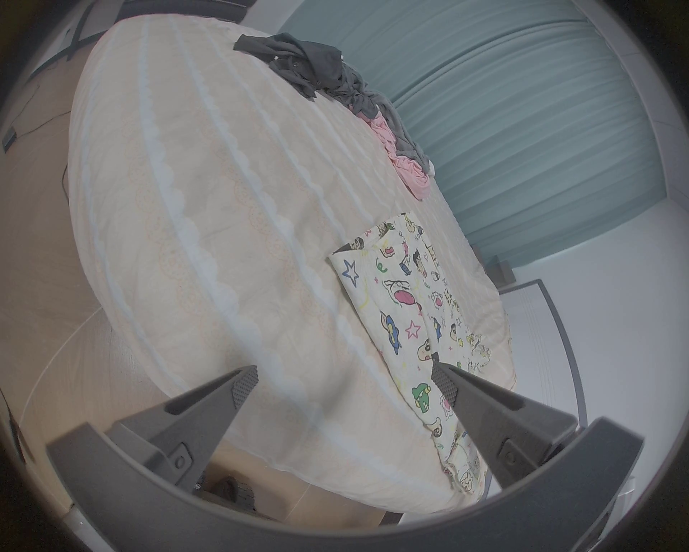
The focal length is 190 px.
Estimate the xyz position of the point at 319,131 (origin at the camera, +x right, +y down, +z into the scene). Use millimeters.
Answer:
(-42, -257, 278)

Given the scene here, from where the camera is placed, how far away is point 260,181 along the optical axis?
6.40 inches

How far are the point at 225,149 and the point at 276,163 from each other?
5.9 centimetres

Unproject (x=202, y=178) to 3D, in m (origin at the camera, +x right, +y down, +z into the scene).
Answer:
(-0.118, -0.082, 0.122)

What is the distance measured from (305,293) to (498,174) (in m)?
1.682

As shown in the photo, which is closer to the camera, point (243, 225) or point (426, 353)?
point (243, 225)

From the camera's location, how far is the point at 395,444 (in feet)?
0.559

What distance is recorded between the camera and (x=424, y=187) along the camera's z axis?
50.2cm

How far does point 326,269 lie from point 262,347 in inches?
3.79

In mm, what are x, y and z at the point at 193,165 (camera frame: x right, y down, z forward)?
(-128, -94, 118)

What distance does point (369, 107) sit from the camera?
17.82 inches

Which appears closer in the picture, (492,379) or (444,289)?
(444,289)

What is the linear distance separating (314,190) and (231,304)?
0.165 m

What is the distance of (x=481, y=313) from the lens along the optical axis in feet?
2.116

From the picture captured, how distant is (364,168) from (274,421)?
1.334 ft

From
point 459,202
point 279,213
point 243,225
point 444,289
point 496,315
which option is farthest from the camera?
point 459,202

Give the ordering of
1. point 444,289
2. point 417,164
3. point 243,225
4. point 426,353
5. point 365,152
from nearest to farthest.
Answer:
point 243,225 < point 426,353 < point 365,152 < point 444,289 < point 417,164

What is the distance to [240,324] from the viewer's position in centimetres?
11.8

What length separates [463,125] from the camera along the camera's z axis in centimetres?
97.0

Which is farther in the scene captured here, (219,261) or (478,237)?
(478,237)

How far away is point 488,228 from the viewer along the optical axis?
52.37 inches

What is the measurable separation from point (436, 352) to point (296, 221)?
0.863 feet

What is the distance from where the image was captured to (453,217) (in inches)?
40.76
